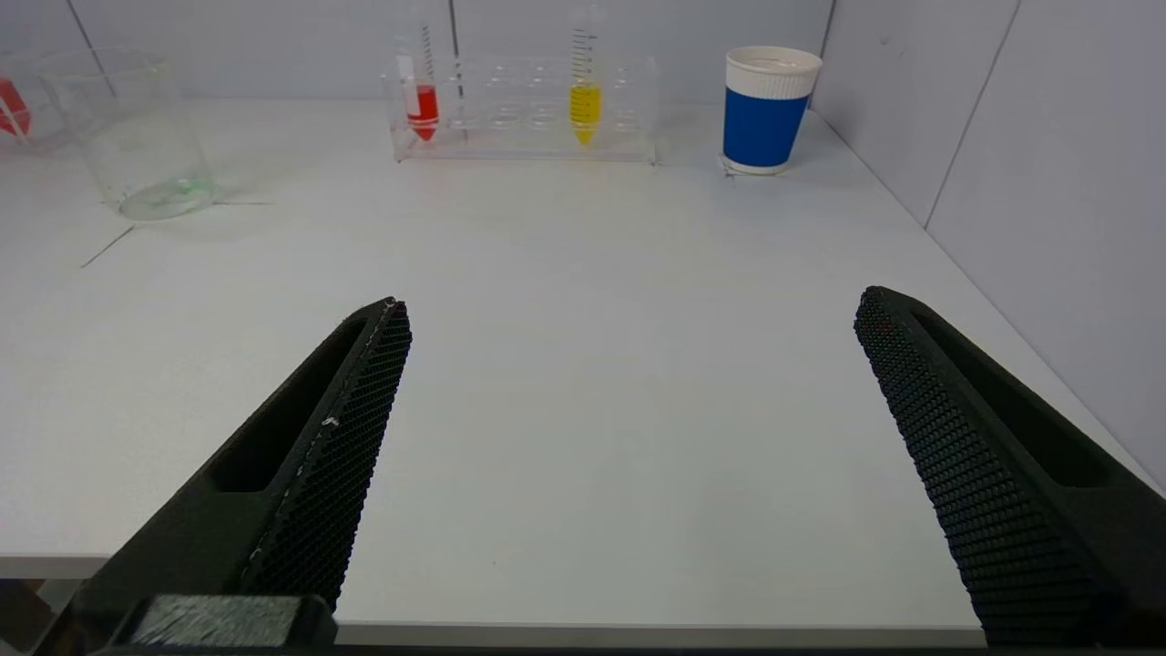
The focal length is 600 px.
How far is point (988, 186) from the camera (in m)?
0.38
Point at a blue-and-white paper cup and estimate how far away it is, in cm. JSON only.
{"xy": [771, 74], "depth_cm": 46.1}
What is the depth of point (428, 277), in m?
0.39
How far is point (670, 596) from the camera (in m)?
0.22
